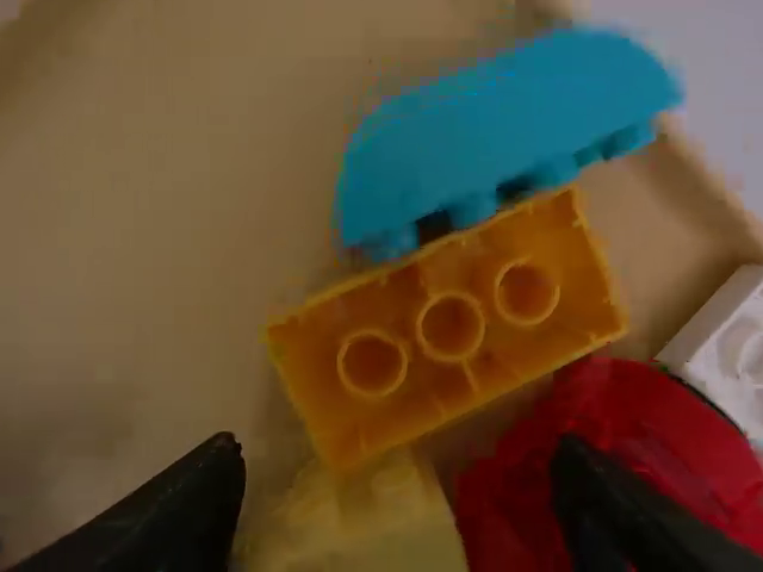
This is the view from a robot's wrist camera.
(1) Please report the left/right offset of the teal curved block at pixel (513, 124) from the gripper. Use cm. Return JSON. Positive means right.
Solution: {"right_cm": 2.1}
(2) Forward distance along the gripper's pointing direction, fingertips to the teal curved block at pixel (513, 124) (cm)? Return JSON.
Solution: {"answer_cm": 1.5}
